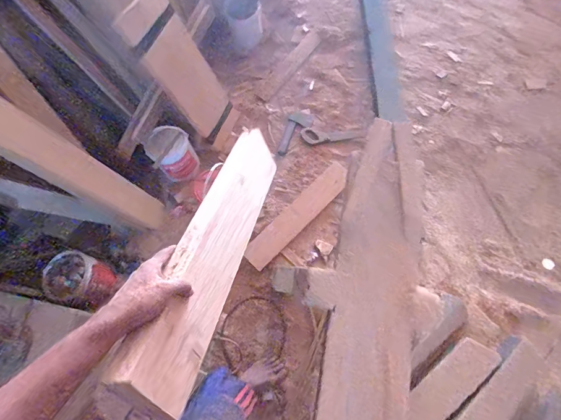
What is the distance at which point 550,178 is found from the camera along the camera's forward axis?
145.2cm

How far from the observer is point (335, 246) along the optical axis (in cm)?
140.7

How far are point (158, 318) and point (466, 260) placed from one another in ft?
4.21

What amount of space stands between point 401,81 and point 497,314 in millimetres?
1113

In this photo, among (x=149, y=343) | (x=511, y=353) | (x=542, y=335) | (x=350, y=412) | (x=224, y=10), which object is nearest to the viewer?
(x=149, y=343)

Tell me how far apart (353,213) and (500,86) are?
3.307 feet

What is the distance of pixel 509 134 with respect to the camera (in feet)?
5.15

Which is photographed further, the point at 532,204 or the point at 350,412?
the point at 532,204

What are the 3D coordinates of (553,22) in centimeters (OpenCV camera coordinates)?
(128.0, -88.1, 163.4)

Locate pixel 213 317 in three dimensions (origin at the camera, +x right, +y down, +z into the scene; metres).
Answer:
(-0.104, 0.168, 0.544)

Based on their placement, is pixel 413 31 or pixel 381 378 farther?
pixel 413 31

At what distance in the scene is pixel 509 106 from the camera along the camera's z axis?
5.305 feet

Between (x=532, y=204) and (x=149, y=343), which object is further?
(x=532, y=204)

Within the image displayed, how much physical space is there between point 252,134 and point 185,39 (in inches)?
30.99

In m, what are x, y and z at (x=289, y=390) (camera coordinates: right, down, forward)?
(0.031, 0.640, 1.237)

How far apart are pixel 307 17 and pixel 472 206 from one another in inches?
49.59

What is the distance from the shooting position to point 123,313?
0.42 m

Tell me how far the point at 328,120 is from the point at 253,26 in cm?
64.4

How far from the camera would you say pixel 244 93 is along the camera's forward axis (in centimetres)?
176.9

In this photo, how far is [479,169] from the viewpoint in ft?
5.18

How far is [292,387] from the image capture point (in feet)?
4.07

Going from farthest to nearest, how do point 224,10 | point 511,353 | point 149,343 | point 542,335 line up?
point 224,10
point 542,335
point 511,353
point 149,343

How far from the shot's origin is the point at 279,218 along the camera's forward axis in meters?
1.41
